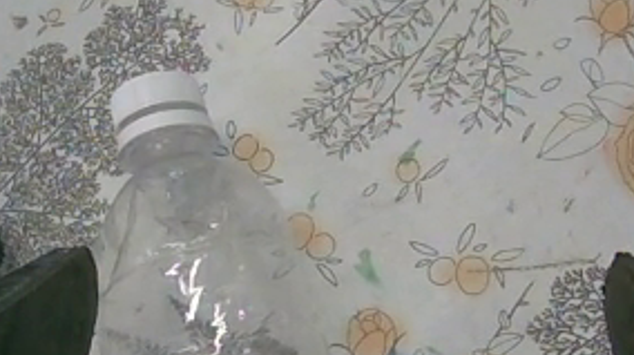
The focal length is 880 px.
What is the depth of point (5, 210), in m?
0.319
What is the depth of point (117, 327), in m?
0.266
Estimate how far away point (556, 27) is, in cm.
30.5
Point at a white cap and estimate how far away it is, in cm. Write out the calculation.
Position in the image: (161, 99)
Opposite edges: (113, 116), (202, 94)
Apparent size = sqrt((202 - 113)^2 + (116 - 94)^2) = 92 px
Real size: about 2.8 cm
Distance = focal length * real size / apparent size = 880 * 2.8 / 92 = 26.8 cm
